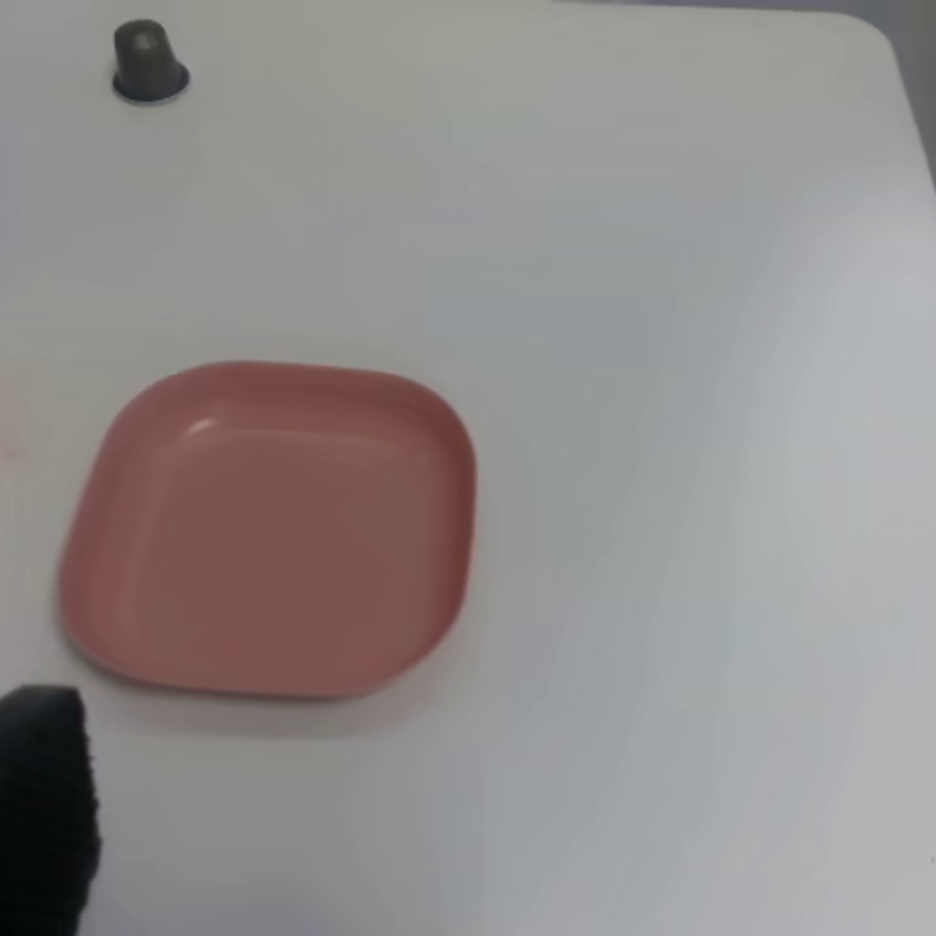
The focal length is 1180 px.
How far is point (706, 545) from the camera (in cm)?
43.7
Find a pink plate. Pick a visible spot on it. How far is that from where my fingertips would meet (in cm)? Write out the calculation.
Where the fingertips would meet: at (580, 765), depth ≈ 12.0 cm
Pink plate: at (272, 525), depth ≈ 42.9 cm
Ahead = object depth - fingertip depth = 42.9 - 12.0 = 30.9 cm
Right of the fingertips ≈ -10.5 cm
Down from the fingertips ≈ -1.0 cm
Straight-line distance = √(ahead² + right² + down²) = √(30.9² + (-10.5)² + (-1.0)²) = 32.7 cm
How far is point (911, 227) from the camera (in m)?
0.557
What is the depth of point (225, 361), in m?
0.453
